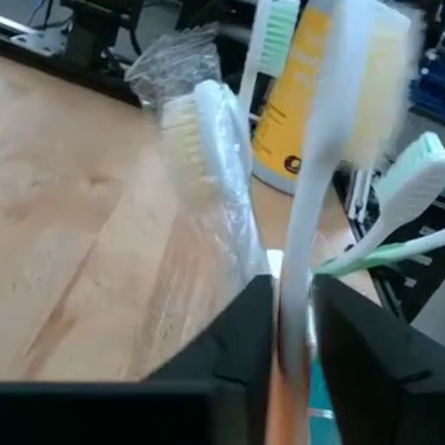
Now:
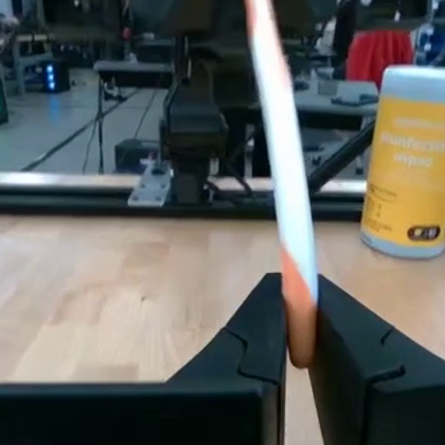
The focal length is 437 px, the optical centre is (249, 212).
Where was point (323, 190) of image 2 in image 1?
hidden
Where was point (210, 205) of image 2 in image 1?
[99, 75]
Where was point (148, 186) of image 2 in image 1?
[46, 37]
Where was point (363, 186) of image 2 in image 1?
hidden
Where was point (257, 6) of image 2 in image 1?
out of view
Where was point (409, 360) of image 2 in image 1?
on the gripper
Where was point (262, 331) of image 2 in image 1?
on the gripper
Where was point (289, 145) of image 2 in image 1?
moved
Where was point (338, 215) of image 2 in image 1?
hidden
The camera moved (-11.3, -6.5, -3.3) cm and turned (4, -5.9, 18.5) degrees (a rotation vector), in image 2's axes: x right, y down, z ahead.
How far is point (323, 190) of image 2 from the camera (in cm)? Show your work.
Match in image 1: hidden, so can't triangulate
Estimated depth ≈ 67.8 cm
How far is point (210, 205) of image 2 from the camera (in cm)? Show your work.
Match in image 1: (99, 75)
Lens distortion: small
Without the rotation = (99, 75) rotated by (-4, 5.9, -18.5) degrees = (120, 156)
Disparity in x = 120 − 210 = -90 px
Pixels from centre = 120 − 249 = -129 px
Depth = (focal length × move right − pixels from centre × move ahead) / disparity = (437 × (-11.3) − (-129) × (-3.3)) / (-90) = (-4938.1 − 425.7) / (-90) = -5363.8 / (-90) = 59.6 cm
